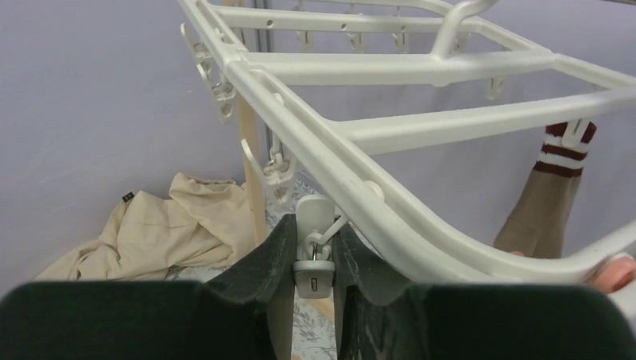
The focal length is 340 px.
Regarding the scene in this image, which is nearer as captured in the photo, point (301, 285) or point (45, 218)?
point (301, 285)

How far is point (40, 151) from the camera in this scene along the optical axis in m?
0.565

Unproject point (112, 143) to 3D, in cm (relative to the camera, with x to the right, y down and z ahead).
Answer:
(-38.8, -6.9, 64.3)

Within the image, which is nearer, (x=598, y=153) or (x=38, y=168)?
(x=598, y=153)

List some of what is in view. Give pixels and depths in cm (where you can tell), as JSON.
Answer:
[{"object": "hanger", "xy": [421, 65]}, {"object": "clip", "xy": [314, 273], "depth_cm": 12.1}]

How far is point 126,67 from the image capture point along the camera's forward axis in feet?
1.961

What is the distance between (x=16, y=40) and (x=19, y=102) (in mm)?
91

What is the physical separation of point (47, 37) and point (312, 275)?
602 mm

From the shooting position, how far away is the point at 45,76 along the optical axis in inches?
20.54

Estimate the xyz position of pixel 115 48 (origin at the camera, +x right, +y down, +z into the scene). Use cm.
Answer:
(-34.0, -22.1, 57.1)

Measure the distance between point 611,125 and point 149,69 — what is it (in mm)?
713

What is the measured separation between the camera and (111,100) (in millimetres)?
606

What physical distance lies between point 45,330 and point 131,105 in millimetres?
703

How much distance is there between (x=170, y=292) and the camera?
0.109 ft

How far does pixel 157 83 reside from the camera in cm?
65.0

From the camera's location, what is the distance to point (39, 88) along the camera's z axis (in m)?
0.523

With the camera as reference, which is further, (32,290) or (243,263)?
(243,263)

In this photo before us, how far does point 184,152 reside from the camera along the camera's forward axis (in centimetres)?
76.7
